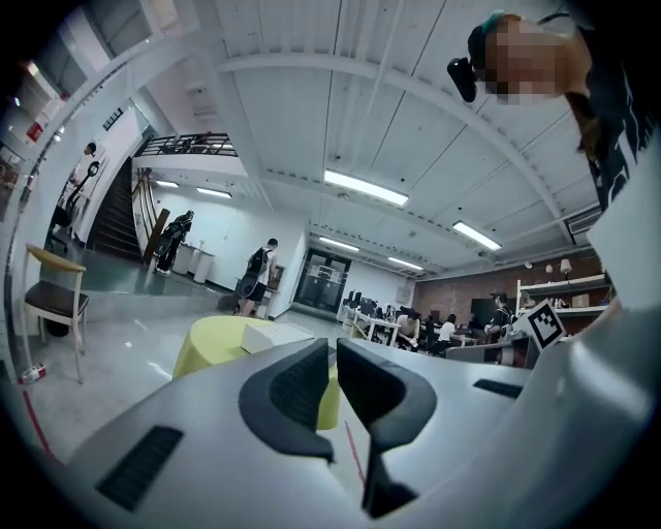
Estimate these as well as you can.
From the viewpoint of this photo, point (x=234, y=258) is 11.7 feet away.
From the viewpoint of this photo, point (x=199, y=291) is 7.9 feet away.
The camera sees point (x=325, y=235) at a depth of 15.6 feet.
